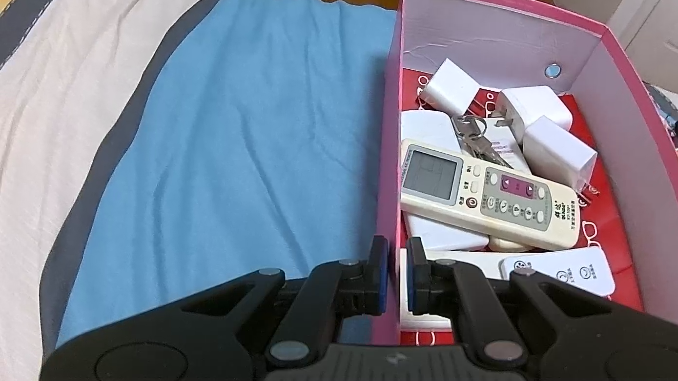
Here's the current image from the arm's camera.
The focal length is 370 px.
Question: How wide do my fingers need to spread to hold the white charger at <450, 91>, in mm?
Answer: 40

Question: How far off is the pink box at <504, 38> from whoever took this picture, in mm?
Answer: 313

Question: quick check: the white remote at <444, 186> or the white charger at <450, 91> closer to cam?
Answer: white remote

